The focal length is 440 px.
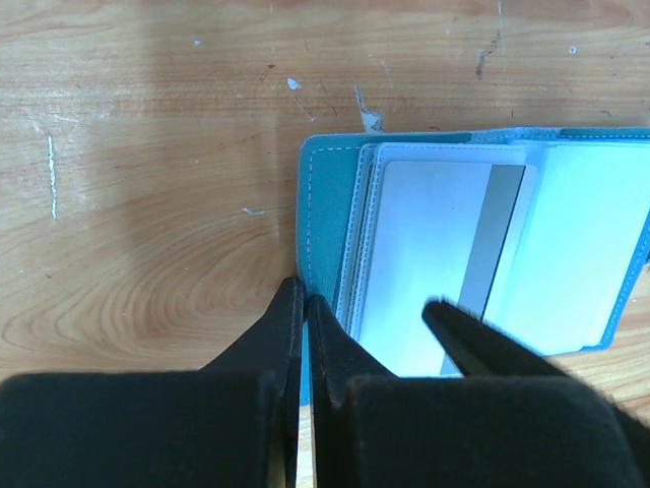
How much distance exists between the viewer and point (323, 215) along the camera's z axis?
13.7 centimetres

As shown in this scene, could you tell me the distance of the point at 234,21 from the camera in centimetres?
11.7

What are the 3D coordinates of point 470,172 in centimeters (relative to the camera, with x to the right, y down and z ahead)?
(4.7, -2.3, 14.2)

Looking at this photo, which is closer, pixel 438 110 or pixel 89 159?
pixel 89 159

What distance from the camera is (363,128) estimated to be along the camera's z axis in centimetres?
14.0

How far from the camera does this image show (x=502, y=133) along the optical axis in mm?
153

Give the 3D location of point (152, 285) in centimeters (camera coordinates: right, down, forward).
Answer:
(-5.4, 1.3, 13.4)

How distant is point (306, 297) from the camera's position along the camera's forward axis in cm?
14.6

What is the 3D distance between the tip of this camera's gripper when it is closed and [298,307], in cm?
2.3

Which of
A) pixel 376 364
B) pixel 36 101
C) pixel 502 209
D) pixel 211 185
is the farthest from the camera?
pixel 502 209

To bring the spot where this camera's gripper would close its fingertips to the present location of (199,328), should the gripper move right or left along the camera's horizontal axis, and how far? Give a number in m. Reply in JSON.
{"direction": "left", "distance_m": 0.037}

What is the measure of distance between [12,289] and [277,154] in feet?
0.280

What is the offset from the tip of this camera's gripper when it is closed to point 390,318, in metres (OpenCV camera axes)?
(0.028, 0.006, 0.006)

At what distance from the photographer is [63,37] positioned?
10.4 centimetres

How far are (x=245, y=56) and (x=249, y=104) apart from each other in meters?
0.013

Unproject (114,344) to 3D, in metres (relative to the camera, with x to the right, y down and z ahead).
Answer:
(-0.067, 0.032, 0.136)

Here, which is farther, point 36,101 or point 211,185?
point 211,185

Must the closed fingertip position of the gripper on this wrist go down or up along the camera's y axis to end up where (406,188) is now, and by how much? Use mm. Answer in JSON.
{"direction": "up", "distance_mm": 37}

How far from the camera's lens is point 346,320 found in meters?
0.152

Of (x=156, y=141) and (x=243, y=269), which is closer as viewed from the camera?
(x=156, y=141)

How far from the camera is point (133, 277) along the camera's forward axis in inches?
5.17

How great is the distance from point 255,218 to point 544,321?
12.9 cm

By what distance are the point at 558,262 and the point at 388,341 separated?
7.4cm

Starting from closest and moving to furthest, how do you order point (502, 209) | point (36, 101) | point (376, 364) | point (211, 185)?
point (376, 364), point (36, 101), point (211, 185), point (502, 209)

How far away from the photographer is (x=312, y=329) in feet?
0.369

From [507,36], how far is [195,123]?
4.16 inches

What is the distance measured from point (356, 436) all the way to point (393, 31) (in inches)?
5.02
